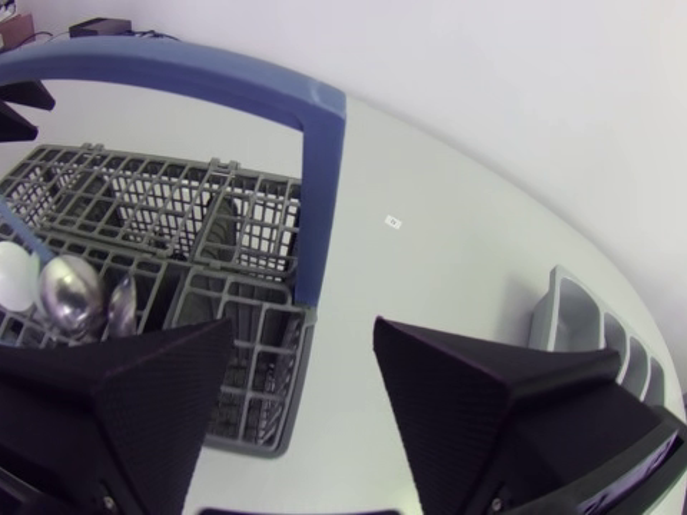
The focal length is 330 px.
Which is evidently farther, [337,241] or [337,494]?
[337,241]

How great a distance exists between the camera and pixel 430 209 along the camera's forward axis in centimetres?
40.0

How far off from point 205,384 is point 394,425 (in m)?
0.19

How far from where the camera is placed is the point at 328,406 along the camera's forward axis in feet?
0.74

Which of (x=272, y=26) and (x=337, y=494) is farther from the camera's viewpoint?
(x=272, y=26)

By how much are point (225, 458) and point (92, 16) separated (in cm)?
141.0

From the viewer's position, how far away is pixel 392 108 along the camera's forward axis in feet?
1.82

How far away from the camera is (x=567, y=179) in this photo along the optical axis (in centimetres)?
47.1

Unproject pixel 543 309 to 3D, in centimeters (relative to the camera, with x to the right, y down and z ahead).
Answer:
(21.9, 5.9, 30.5)

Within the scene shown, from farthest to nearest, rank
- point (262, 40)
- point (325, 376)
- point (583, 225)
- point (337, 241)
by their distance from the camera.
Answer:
1. point (262, 40)
2. point (583, 225)
3. point (337, 241)
4. point (325, 376)

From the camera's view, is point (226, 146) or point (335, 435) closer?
point (335, 435)

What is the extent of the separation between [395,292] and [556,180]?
1.359ft

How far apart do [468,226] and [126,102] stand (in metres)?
0.56

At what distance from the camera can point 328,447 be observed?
206mm

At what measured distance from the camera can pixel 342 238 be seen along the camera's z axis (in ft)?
1.09

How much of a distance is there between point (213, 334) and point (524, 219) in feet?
1.64

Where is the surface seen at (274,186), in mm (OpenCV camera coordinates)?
(-39, -40, 180)

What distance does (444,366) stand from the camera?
0.07 metres

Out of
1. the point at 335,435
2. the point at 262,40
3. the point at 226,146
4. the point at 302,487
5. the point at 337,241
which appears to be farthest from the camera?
the point at 262,40

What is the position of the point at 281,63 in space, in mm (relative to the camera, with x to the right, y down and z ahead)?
(-122, -406, 586)

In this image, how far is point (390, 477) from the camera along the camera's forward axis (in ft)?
0.66

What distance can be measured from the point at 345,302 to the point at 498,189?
0.36 m

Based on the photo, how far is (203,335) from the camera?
0.254ft
